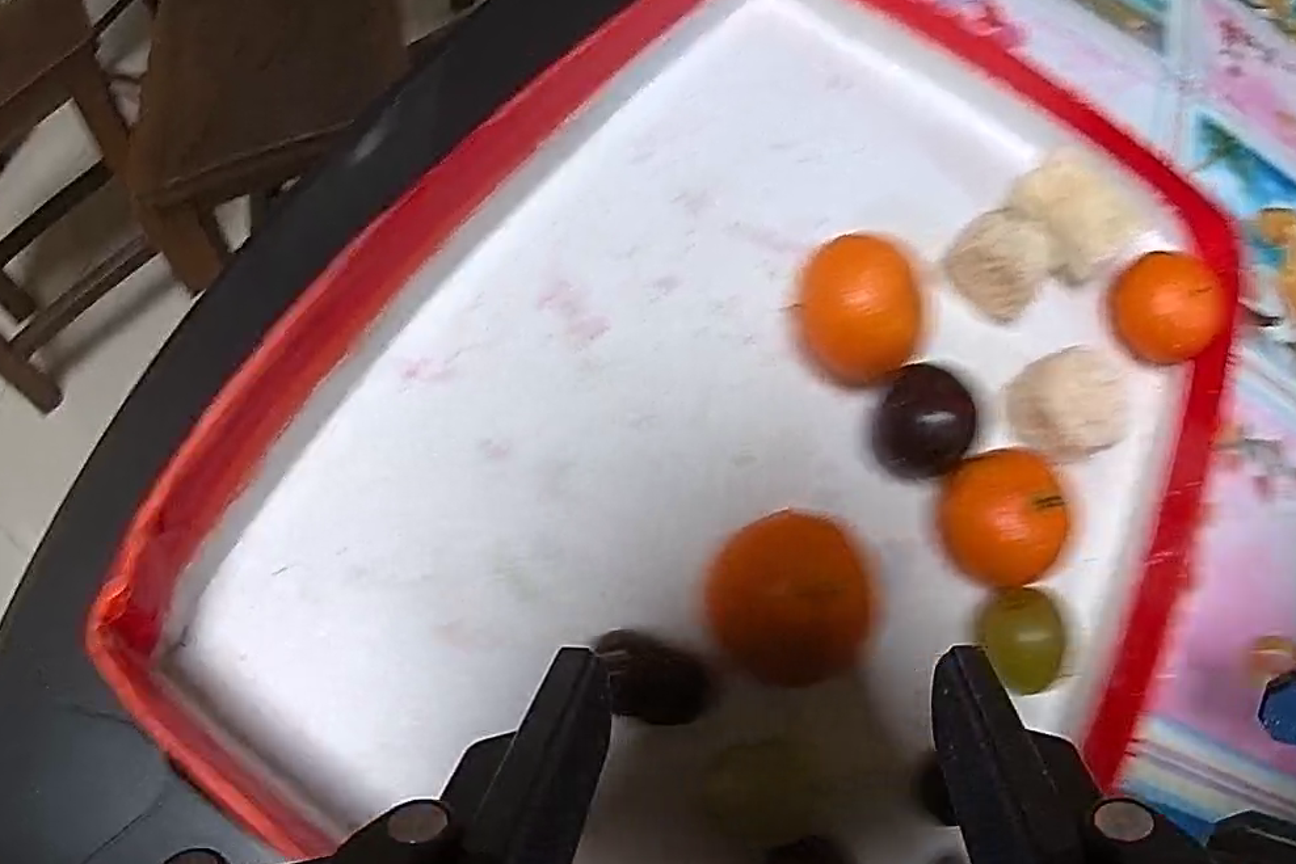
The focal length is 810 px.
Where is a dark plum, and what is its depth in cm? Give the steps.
Position in the image: (925, 418)
Endpoints: (898, 477), (951, 372)
Span in pixels = √((951 - 898)² + (477 - 372)²) = 118 px
True span ≈ 2.8 cm
Depth = focal length · true span / span in pixels = 810 · 2.8 / 118 = 19.2 cm
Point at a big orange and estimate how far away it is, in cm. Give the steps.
Position in the image: (791, 598)
Endpoints: (756, 521), (819, 682)
Span in pixels = √((819 - 756)² + (682 - 521)²) = 173 px
True span ≈ 3.5 cm
Depth = focal length · true span / span in pixels = 810 · 3.5 / 173 = 16.4 cm
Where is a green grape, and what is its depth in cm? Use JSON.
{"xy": [768, 785], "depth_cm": 15.0}
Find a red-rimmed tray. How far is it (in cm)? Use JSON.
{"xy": [155, 504], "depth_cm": 12.8}
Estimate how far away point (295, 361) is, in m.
0.154
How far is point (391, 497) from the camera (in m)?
0.170
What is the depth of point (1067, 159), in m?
0.229
